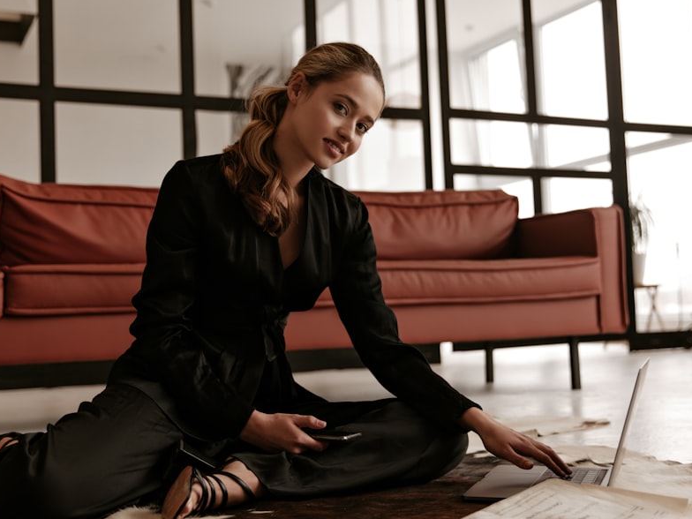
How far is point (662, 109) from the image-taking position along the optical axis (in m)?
5.85

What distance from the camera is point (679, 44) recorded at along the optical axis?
592cm

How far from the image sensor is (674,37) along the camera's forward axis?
232 inches

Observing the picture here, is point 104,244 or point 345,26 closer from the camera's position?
point 104,244

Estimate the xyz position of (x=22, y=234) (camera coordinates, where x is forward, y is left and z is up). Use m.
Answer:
(2.78, 1.11, 0.09)

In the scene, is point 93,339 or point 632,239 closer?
point 93,339

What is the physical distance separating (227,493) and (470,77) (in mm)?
4288

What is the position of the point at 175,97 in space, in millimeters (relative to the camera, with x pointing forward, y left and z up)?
(4444, 935, 886)

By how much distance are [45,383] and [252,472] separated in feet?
6.44

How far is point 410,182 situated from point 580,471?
355 centimetres

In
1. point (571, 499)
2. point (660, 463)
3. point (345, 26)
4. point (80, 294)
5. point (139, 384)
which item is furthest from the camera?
point (345, 26)

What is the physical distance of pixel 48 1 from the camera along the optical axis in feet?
13.9

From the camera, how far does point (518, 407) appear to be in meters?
2.77

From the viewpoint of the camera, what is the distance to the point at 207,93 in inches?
179

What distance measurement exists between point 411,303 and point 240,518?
5.68 feet

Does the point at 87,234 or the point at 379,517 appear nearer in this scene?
the point at 379,517

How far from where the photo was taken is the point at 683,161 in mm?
5852

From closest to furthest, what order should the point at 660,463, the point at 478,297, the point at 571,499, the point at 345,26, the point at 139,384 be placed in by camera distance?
the point at 571,499 → the point at 139,384 → the point at 660,463 → the point at 478,297 → the point at 345,26

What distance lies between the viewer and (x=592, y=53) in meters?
5.65

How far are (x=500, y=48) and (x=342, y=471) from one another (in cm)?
434

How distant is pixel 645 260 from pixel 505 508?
484 centimetres

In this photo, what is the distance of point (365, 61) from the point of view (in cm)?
153

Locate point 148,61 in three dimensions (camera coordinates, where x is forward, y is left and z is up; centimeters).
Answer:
(444, 108, 109)
